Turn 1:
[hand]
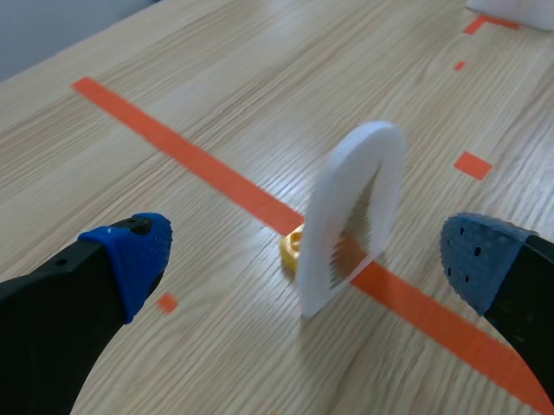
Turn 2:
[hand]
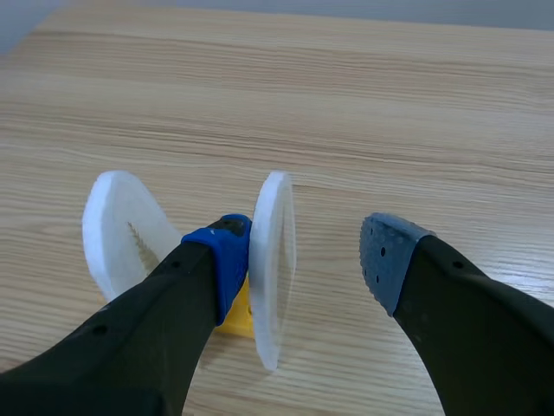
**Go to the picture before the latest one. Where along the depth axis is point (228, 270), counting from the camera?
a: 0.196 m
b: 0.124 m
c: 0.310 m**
a

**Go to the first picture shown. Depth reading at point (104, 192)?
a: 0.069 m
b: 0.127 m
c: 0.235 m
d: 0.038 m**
c

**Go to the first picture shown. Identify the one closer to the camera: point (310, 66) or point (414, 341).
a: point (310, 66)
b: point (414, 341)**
b

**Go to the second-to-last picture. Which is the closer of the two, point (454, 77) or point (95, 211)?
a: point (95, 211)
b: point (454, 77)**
a

